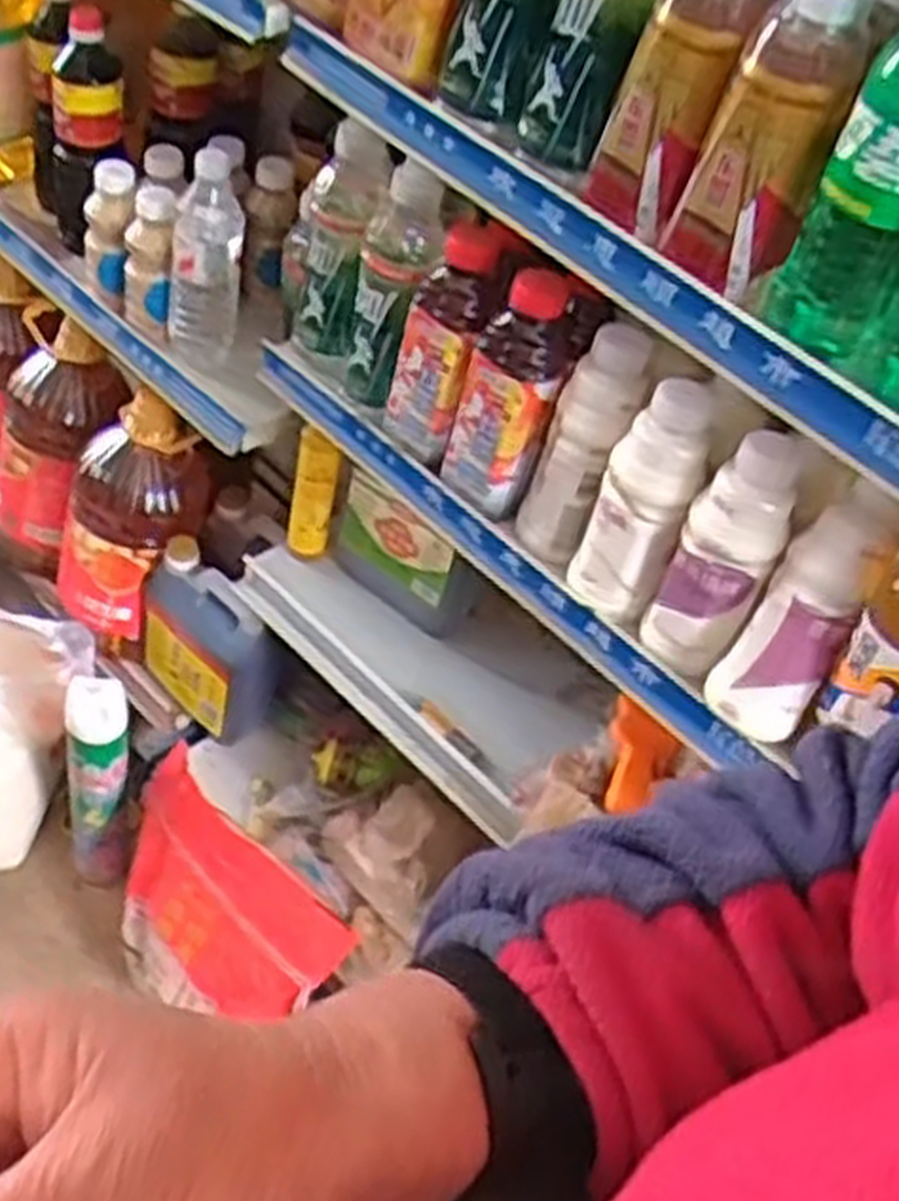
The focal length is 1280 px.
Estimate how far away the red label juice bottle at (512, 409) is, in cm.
100.8
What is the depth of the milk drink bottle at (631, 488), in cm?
93.9
